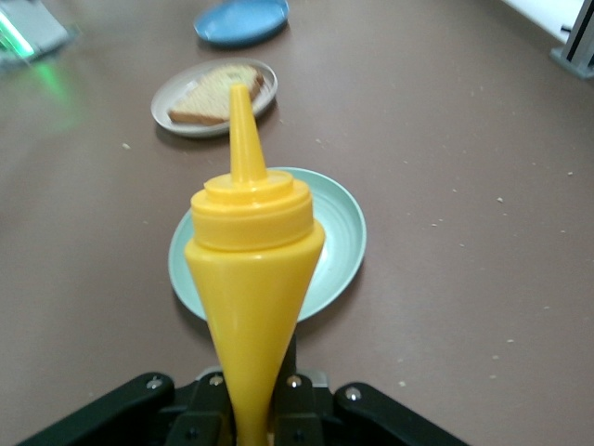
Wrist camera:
Pixel 189,185 sits 46.6 cm from the camera.
The distance between the lens and pixel 253,124 is 11.0 cm.
Between pixel 444,118 and pixel 244,165, the one more in the foreground is pixel 244,165.
From the viewpoint of this photo, pixel 492,98 is 48.8 cm away.
In this image, the depth of pixel 415,317 is roughly 31.2 cm.
The segment joining pixel 415,317 and pixel 253,124 has a length of 25.8 cm.
Measured from the camera, pixel 152,431 is 10.0 cm away.
